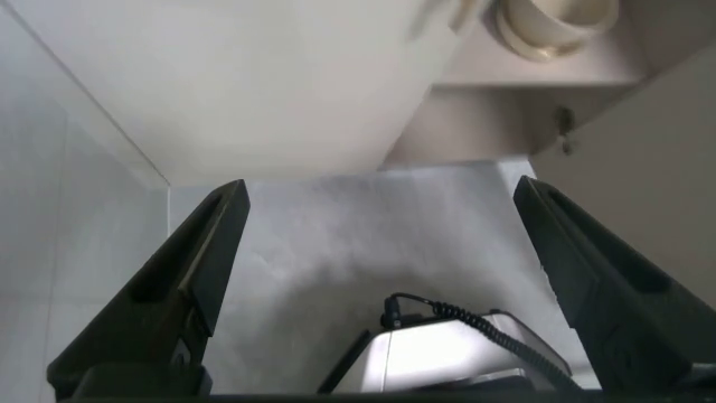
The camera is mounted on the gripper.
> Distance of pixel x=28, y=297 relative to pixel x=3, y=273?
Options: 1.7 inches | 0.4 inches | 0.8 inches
1.7 inches
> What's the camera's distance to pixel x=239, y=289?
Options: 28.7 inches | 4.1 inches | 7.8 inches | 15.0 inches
28.7 inches
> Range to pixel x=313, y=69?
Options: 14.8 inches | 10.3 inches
14.8 inches
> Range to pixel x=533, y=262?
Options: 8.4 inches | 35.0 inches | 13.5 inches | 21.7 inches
35.0 inches
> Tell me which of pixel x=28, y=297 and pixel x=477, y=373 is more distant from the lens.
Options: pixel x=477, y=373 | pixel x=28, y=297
pixel x=477, y=373
